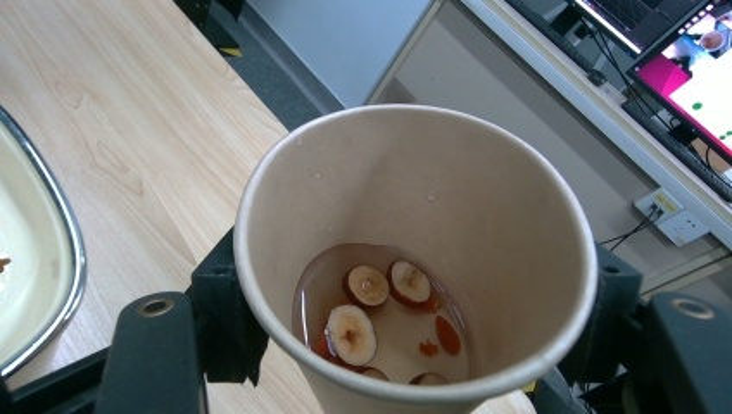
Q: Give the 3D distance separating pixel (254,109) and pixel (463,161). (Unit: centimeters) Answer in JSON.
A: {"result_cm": 38.2}
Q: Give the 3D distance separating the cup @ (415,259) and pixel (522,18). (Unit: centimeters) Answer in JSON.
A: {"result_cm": 148.5}
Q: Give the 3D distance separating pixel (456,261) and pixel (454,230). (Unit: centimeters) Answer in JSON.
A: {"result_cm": 1.2}
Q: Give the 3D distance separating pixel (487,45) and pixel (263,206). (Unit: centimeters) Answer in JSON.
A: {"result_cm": 138.6}
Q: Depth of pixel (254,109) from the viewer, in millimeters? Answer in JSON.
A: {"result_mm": 435}
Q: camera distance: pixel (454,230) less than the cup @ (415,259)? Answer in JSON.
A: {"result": true}
